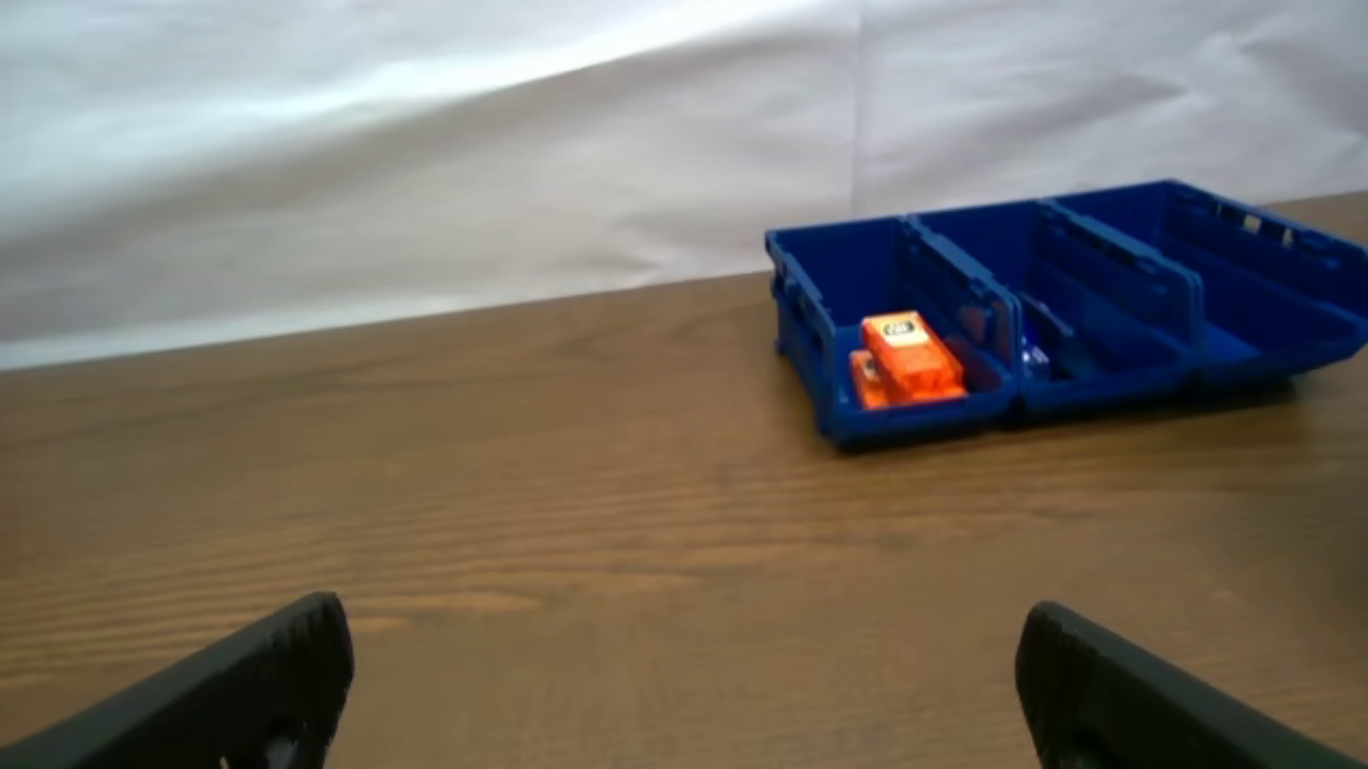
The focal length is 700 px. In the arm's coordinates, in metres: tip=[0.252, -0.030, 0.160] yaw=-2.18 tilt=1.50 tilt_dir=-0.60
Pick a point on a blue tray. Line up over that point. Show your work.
Blue tray: at (1170, 291)
Where the gripper would land: below the picture
Offset right in the picture ≈ 0.243 m
Offset up in the picture ≈ 0.296 m
Picture right, in the arm's axes = (cos(yaw), sin(yaw)) = (cos(-2.18), sin(-2.18)) = (-0.572, -0.820)
Picture up, in the arm's axes = (-sin(yaw), cos(yaw)) = (0.820, -0.572)
Move = offset right × picture right + offset up × picture up = 0.243 × (-0.572, -0.820) + 0.296 × (0.820, -0.572) = (0.104, -0.369) m
Target = tip + move = (0.252, -0.030) + (0.104, -0.369) = (0.356, -0.399) m
Length of the move = √(0.104² + (-0.369)²) = 0.383 m
Lined up before moving (within 0.02 m)? 0.383 ≥ 0.02, so no
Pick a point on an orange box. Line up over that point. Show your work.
Orange box: at (920, 366)
Where the gripper would land: below the picture
Offset right in the picture ≈ 0.111 m
Offset up in the picture ≈ 0.278 m
Picture right, in the arm's axes = (cos(yaw), sin(yaw)) = (cos(-2.18), sin(-2.18)) = (-0.572, -0.820)
Picture up, in the arm's axes = (-sin(yaw), cos(yaw)) = (0.820, -0.572)
Move = offset right × picture right + offset up × picture up = 0.111 × (-0.572, -0.820) + 0.278 × (0.820, -0.572) = (0.164, -0.250) m
Target = tip + move = (0.252, -0.030) + (0.164, -0.250) = (0.416, -0.280) m
Length of the move = √(0.164² + (-0.250)²) = 0.299 m
Lined up before moving (within 0.02 m)? 0.299 ≥ 0.02, so no
